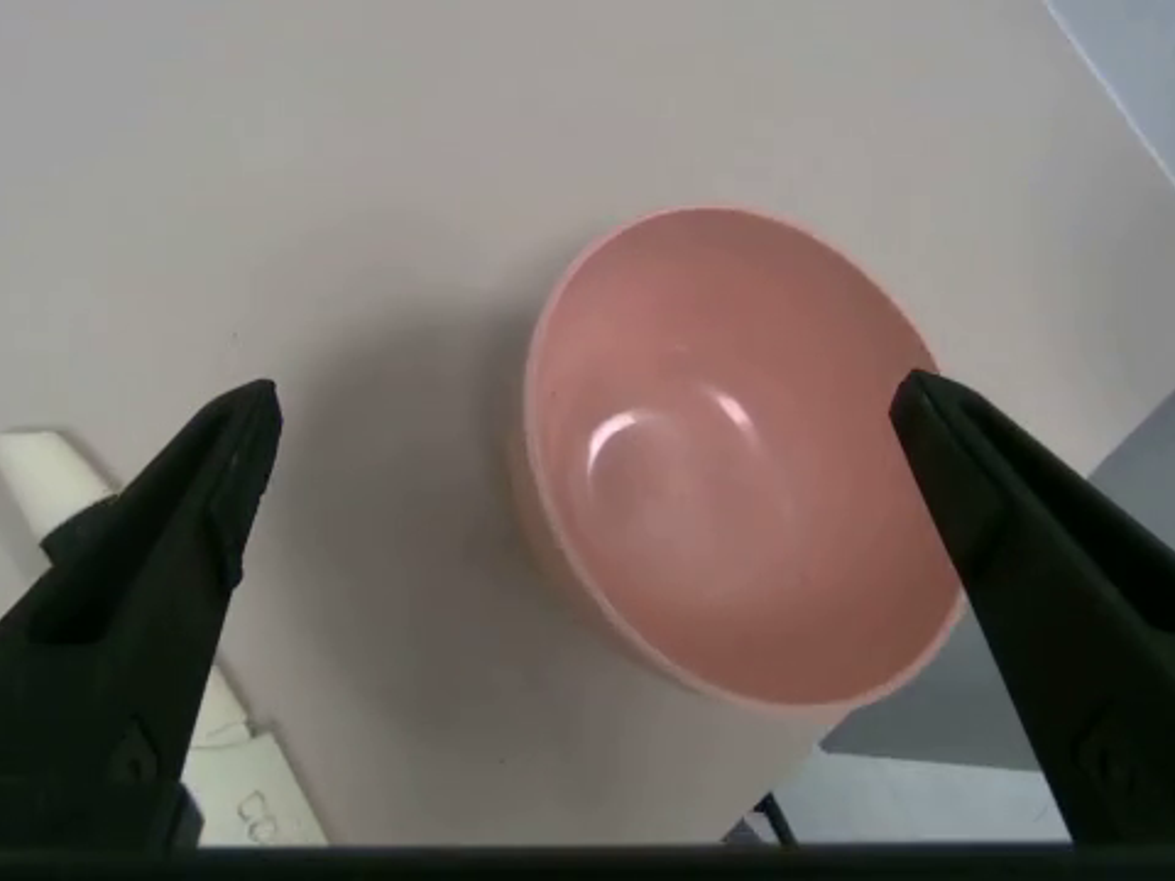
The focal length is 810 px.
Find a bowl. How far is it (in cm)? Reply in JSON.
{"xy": [738, 539], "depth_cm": 29.2}
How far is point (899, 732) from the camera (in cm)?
89.0
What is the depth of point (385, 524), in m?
0.265
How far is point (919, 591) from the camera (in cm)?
24.2
